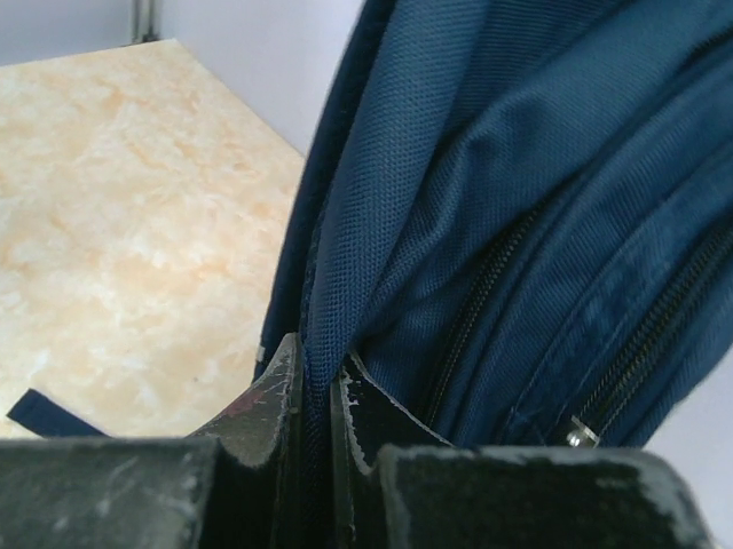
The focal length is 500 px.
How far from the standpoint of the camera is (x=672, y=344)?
14.9cm

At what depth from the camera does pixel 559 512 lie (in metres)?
0.032

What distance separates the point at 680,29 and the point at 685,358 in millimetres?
95

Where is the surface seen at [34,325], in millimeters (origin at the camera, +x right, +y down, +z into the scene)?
(-277, 43, 392)

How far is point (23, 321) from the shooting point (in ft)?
1.280

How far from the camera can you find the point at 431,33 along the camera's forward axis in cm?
10.4

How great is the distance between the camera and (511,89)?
0.445 ft

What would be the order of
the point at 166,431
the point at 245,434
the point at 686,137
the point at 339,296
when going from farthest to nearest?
the point at 166,431
the point at 686,137
the point at 339,296
the point at 245,434

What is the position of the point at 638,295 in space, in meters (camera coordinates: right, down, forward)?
(0.081, 0.006, 0.153)

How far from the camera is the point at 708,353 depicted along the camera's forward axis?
14.8cm

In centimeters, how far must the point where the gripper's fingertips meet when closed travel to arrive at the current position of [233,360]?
32.0

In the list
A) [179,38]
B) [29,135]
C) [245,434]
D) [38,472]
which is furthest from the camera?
[179,38]

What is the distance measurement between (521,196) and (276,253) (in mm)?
420

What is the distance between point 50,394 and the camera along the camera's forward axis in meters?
0.367

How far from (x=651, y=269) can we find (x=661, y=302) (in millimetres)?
10

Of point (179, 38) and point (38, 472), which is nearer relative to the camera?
point (38, 472)

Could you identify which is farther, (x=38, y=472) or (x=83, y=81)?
(x=83, y=81)

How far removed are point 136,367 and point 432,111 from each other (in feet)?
1.251

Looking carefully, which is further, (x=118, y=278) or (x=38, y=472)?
(x=118, y=278)

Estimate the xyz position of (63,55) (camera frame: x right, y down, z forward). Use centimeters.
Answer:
(-41.6, -30.1, 64.8)

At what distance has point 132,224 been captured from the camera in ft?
1.604

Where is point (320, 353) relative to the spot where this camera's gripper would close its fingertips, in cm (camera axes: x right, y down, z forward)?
(0.4, -0.4, -3.9)

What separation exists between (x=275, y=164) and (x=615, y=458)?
62.5cm

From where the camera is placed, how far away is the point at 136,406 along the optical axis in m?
0.387

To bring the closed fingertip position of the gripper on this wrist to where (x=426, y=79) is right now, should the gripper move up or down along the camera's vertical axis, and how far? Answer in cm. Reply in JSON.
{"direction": "up", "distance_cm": 6.3}

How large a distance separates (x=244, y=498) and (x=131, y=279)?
461 millimetres

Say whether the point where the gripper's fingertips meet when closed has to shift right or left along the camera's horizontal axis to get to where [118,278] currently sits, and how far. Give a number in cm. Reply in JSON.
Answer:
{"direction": "left", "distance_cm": 21.8}
